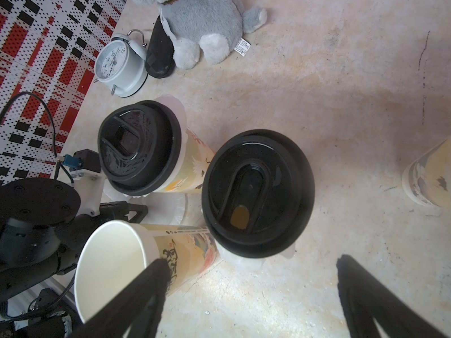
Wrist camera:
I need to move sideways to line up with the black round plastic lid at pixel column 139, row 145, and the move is 10 centimetres left.
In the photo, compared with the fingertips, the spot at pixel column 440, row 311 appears lower.
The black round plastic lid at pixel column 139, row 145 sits 17 centimetres from the camera.
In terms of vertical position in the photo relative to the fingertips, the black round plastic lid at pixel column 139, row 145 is further up.
